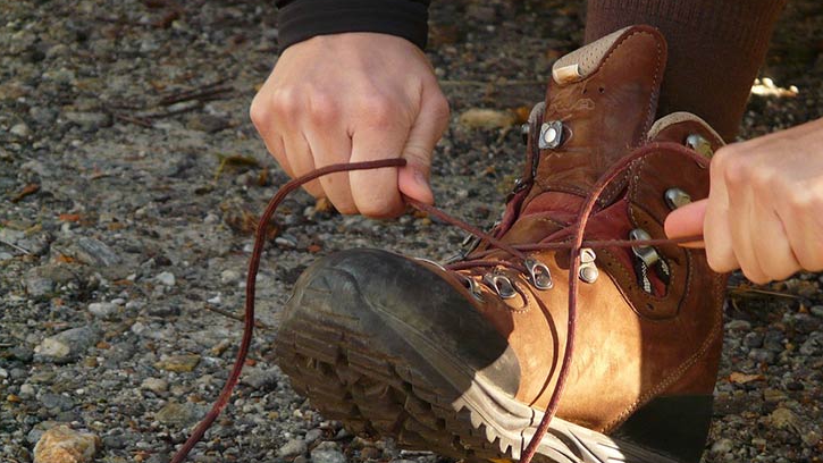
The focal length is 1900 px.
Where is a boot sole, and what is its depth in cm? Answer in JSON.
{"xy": [470, 418], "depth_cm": 96.4}
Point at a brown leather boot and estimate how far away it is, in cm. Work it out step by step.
Pixel: (517, 317)
Endpoints: (448, 453), (685, 112)
Apparent size = √((685 − 448)² + (453 − 112)²) = 415 px
Real size ≈ 22.7 cm
Depth = focal length × real size / apparent size = 1900 × 22.7 / 415 = 103.9 cm
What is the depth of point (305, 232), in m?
1.434
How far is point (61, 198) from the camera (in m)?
1.441
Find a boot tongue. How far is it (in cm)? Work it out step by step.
Pixel: (589, 125)
Endpoints: (521, 241), (646, 27)
Apparent size = √((646 − 521)² + (241 − 27)²) = 248 px
Real size ≈ 14.2 cm
Depth = focal length × real size / apparent size = 1900 × 14.2 / 248 = 108.8 cm
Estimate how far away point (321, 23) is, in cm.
103.8
